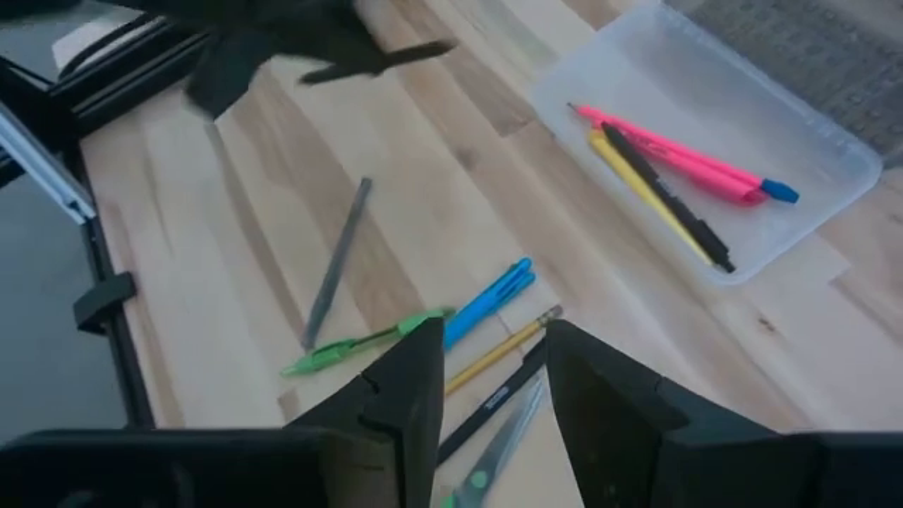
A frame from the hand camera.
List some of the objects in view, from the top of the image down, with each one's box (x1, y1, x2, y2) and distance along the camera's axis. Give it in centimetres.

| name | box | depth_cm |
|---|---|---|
| clear plastic container | [531, 3, 882, 285] | 39.0 |
| pink pen | [569, 104, 799, 206] | 33.2 |
| black pen | [601, 123, 735, 272] | 32.3 |
| yellow pencil | [588, 130, 713, 265] | 36.6 |
| gray pencil | [302, 178, 372, 353] | 37.1 |
| blue pen | [443, 258, 536, 351] | 34.0 |
| yellow pencil | [444, 305, 563, 397] | 33.1 |
| green pen | [281, 308, 454, 377] | 34.8 |
| black pen | [437, 337, 546, 467] | 32.2 |
| scissors | [442, 378, 543, 508] | 31.1 |

